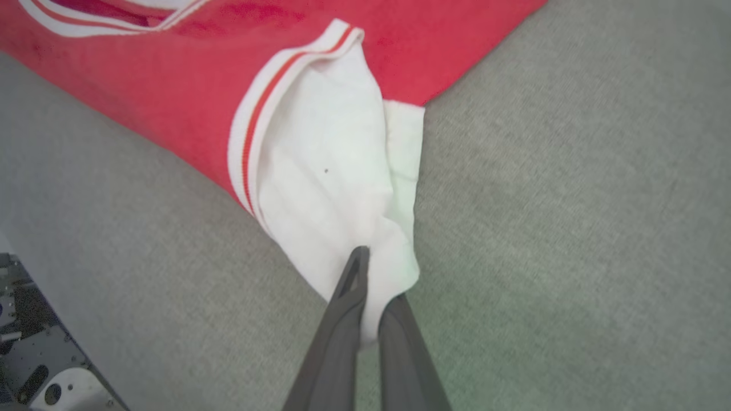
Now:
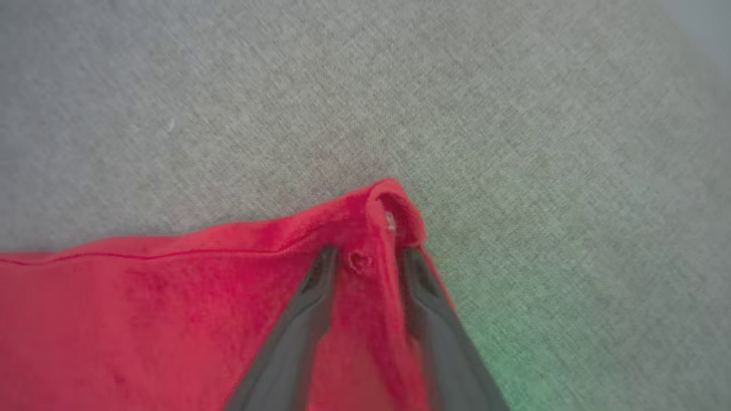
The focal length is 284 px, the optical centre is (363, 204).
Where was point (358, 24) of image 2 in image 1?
out of view
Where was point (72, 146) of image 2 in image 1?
out of view
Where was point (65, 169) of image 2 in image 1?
out of view
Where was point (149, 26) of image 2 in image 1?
out of view
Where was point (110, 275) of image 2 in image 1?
out of view
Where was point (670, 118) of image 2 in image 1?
out of view
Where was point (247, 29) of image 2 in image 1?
out of view
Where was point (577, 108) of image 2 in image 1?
out of view
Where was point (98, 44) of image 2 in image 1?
out of view
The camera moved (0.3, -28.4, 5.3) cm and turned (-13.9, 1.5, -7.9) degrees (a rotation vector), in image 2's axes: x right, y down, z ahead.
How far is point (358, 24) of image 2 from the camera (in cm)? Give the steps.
In image 1: out of view, so can't triangulate
Depth ≈ 10.7 cm
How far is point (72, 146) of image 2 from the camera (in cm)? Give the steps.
In image 1: out of view, so can't triangulate
Depth ≈ 10.4 cm
